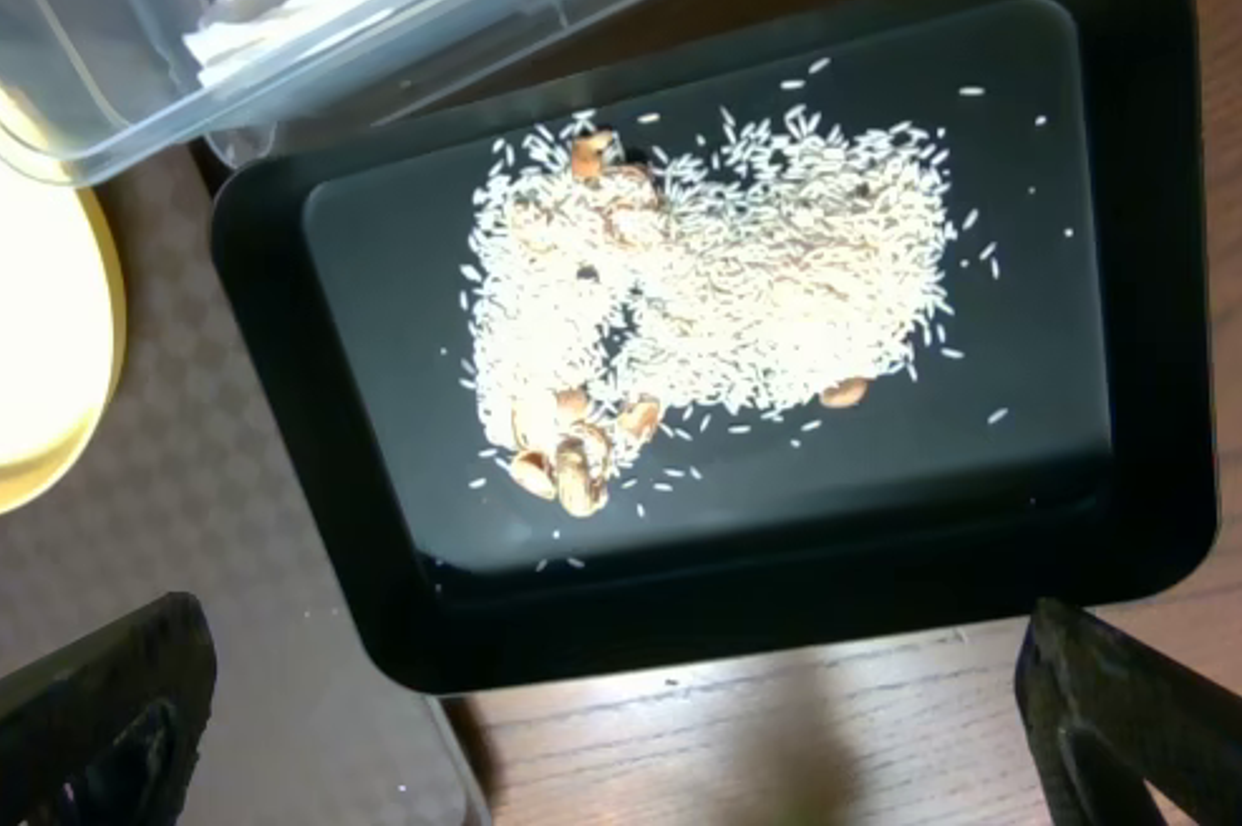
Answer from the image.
Give me the width of the black tray, please. Report lengths in cm. No need to be exact.
Roughly 19 cm.
How big is the black tray along its longest side (cm)? No need to be exact.
Looks like 27 cm.
At what distance from the camera does the black tray appear (cm)? No need to be exact.
Maybe 29 cm.
